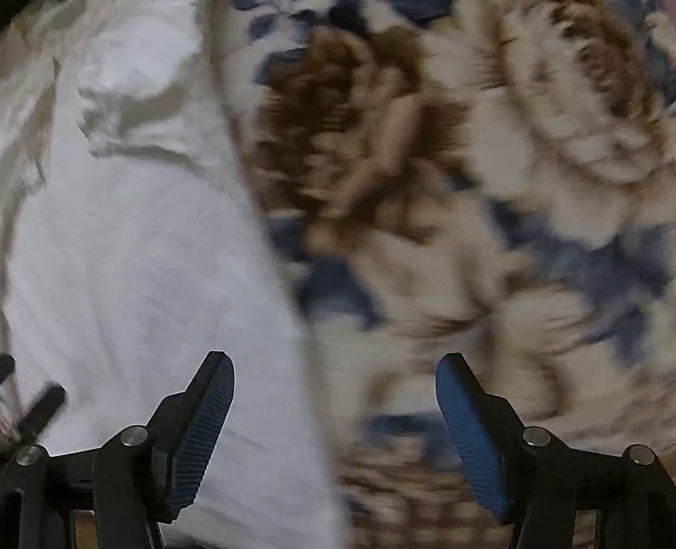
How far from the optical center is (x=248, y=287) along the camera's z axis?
24.7 centimetres

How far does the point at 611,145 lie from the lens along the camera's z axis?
0.593ft

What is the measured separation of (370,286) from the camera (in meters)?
0.231

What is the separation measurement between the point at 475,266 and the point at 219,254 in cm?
16.3

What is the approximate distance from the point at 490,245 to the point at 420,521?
0.628 feet

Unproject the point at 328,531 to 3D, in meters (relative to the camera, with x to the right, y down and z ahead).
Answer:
(-0.006, 0.185, 0.232)

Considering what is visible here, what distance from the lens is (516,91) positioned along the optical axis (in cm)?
19.8

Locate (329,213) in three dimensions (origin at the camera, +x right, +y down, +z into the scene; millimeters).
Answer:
(-5, -38, 238)

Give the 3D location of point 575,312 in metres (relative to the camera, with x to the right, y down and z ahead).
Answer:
(0.138, 0.023, 0.193)

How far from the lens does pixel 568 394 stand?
18.9 cm

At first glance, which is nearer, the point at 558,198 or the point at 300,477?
the point at 558,198

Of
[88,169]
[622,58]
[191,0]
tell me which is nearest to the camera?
[622,58]

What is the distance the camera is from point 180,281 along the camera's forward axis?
0.261 metres

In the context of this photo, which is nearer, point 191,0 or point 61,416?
point 191,0

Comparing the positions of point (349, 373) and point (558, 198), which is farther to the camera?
point (349, 373)

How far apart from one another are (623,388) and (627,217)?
0.102 m

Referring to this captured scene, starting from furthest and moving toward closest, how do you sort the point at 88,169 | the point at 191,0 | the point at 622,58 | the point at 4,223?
the point at 4,223, the point at 88,169, the point at 191,0, the point at 622,58

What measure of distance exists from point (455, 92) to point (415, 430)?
21.1 centimetres

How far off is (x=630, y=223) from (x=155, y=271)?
1.061 ft

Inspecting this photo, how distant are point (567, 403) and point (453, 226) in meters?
0.127

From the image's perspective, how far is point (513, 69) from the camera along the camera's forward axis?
0.197 m

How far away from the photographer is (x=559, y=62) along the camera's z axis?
0.185 meters

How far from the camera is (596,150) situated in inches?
7.27
